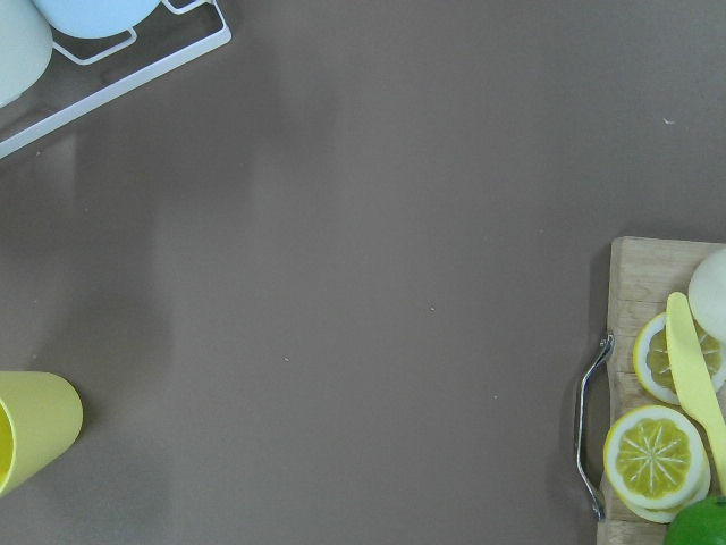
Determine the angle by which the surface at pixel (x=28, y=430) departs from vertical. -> 6 deg
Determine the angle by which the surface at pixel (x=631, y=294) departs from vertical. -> 89 deg
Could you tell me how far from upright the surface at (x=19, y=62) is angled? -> 4 deg
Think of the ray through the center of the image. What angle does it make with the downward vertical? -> 4 deg
